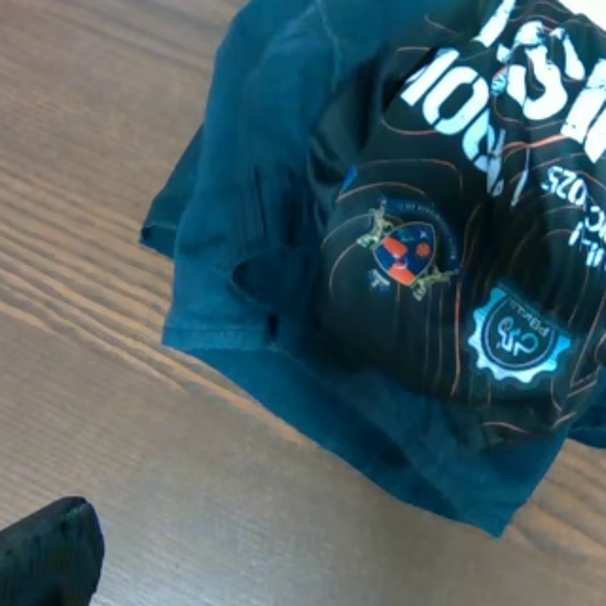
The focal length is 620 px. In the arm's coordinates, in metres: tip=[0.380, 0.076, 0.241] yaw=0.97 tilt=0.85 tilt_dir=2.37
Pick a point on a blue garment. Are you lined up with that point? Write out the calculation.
Blue garment: pixel (230, 214)
Spot straight below the gripper: (298, 545)
Offset right in the picture ≈ -0.047 m
Offset up in the picture ≈ 0.151 m
Picture right, in the arm's axes = (cos(yaw), sin(yaw)) = (cos(0.97), sin(0.97)) = (0.565, 0.825)
Picture up, in the arm's axes = (-sin(yaw), cos(yaw)) = (-0.825, 0.565)
Move = offset right × picture right + offset up × picture up = -0.047 × (0.565, 0.825) + 0.151 × (-0.825, 0.565) = (-0.151, 0.047) m
Target = tip + move = (0.380, 0.076) + (-0.151, 0.047) = (0.229, 0.123) m
Length of the move = √((-0.151)² + 0.047²) = 0.158 m
Lined up (within 0.02 m)? 0.158 ≥ 0.02, so no
